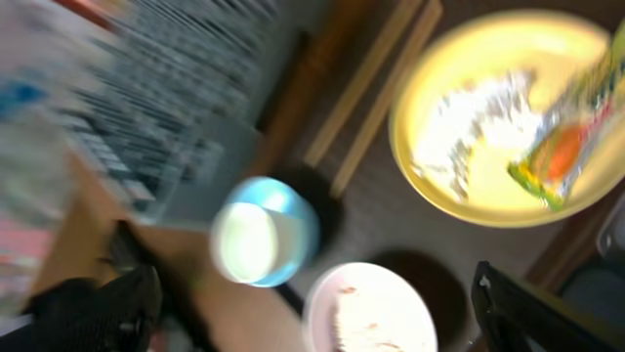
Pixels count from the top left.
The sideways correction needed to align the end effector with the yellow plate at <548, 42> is 8.0 inches to the right.
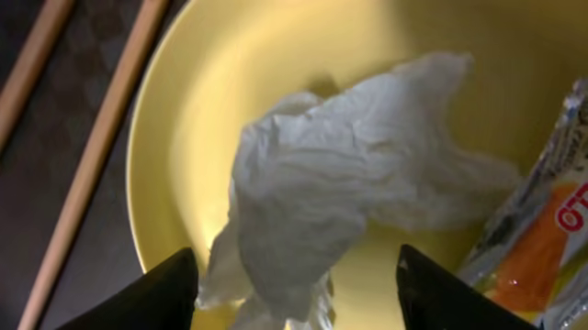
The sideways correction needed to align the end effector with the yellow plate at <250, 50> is 0.6 inches to the left.
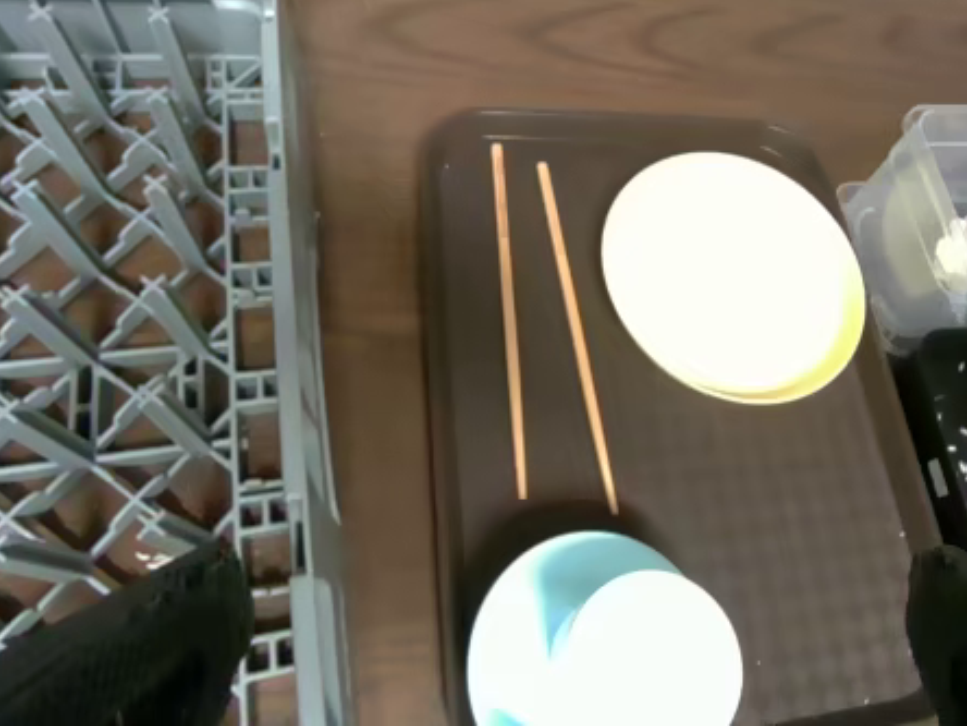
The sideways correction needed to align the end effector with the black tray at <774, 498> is 4.8 inches to the right.
